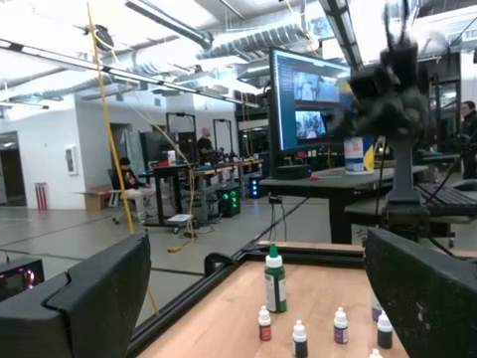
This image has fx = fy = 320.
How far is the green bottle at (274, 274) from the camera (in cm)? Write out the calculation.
Physical size: about 11.7 cm
Edge pixels: (273, 244), (277, 312)
Apparent size = sqrt((277 - 273)^2 + (312 - 244)^2) = 68 px
Distance = focal length * physical size / apparent size = 320 * 11.7 / 68 = 55.1 cm
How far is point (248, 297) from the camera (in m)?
0.621
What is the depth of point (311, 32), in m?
3.906
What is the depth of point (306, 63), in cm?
133.9
